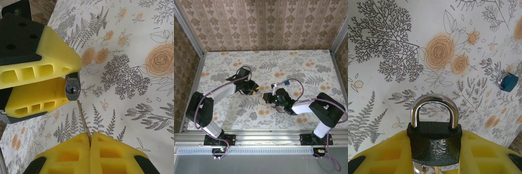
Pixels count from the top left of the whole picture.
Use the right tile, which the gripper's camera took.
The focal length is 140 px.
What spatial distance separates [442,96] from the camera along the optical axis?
3.21 inches

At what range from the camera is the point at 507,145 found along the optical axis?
57.5cm

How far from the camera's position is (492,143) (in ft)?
0.24

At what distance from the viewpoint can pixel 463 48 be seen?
0.599ft

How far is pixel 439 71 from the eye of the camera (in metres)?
0.18

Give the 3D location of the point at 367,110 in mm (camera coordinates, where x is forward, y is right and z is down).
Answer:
(145, -70, 24)

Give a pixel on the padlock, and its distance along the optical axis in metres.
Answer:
(434, 139), 0.081 metres

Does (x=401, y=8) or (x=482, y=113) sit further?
(x=482, y=113)

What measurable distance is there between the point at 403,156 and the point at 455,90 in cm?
15.9

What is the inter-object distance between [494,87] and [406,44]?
0.21 m

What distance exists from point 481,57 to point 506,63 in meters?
0.08

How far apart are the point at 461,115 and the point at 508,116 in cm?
23.0

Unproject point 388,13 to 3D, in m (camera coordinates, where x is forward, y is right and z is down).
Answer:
(0.115, -0.038, -0.061)

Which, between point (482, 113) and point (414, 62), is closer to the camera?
point (414, 62)

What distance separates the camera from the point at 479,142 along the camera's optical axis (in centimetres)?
7.5

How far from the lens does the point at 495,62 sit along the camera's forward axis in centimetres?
24.1

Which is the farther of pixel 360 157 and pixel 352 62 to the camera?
pixel 352 62

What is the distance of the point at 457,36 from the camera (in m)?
0.17
